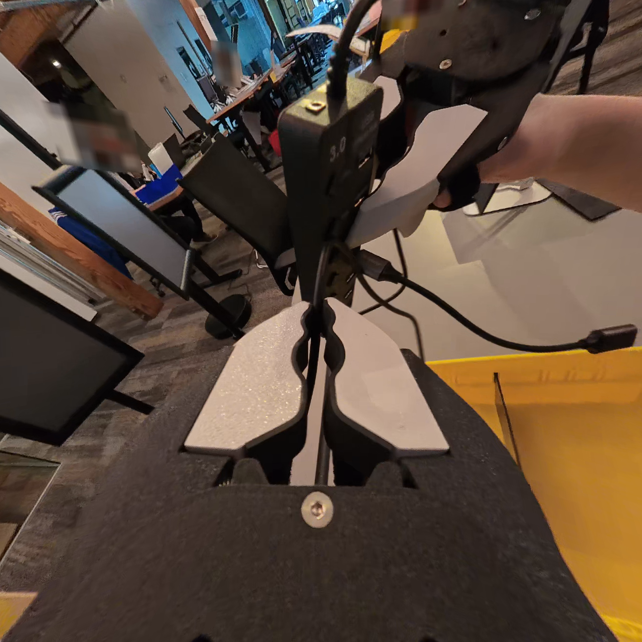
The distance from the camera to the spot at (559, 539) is 11 in.
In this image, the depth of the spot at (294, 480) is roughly 17 in.
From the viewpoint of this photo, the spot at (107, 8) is 182 in away.
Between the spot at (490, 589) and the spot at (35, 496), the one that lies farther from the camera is the spot at (35, 496).
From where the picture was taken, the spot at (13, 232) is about 76 in away.
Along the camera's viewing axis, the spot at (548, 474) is 12 in out.
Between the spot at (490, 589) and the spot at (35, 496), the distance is 114 in.
